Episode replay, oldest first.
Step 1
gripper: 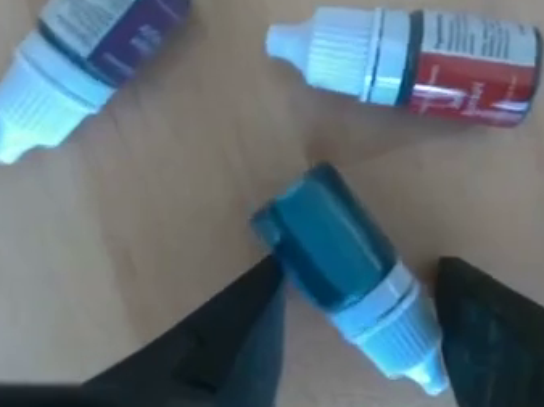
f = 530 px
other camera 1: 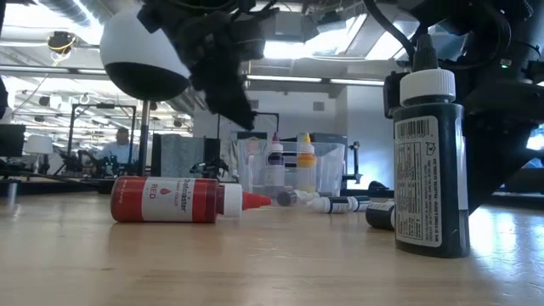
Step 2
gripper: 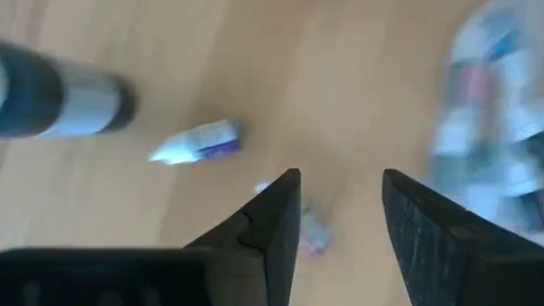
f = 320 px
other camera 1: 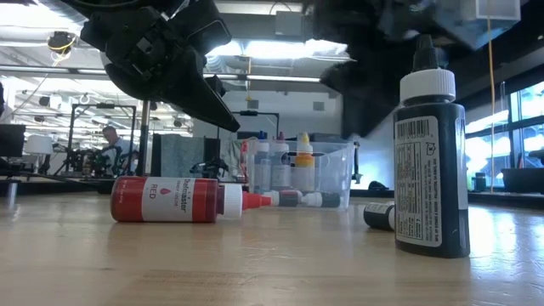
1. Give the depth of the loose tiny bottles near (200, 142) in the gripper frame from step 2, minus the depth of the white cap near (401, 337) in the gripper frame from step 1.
7 centimeters
